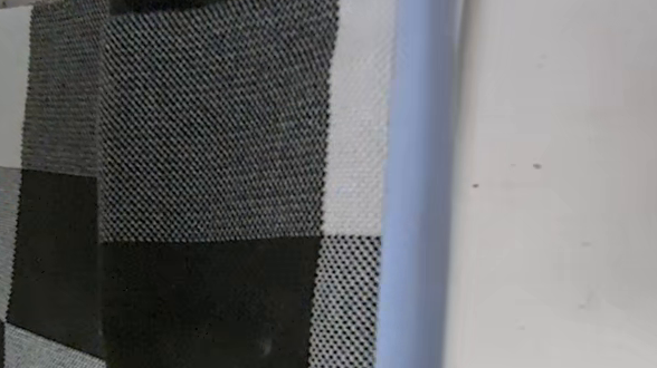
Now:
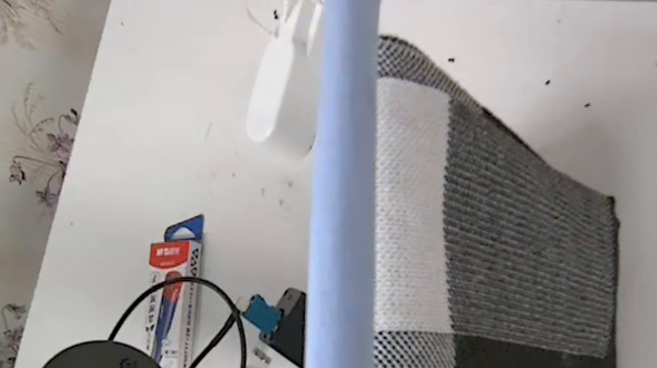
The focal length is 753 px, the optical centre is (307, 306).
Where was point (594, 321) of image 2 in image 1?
[225, 127]
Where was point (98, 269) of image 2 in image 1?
out of view
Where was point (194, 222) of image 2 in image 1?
out of view
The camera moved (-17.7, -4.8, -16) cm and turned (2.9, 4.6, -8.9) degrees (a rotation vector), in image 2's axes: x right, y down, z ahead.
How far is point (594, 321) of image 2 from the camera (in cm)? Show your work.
In image 1: (225, 127)
Lens distortion: small, but non-square pixels can throw off triangulation
Estimated depth ≈ 37.5 cm
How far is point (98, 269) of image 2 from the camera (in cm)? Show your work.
In image 1: out of view, so can't triangulate
Estimated depth ≈ 70.0 cm
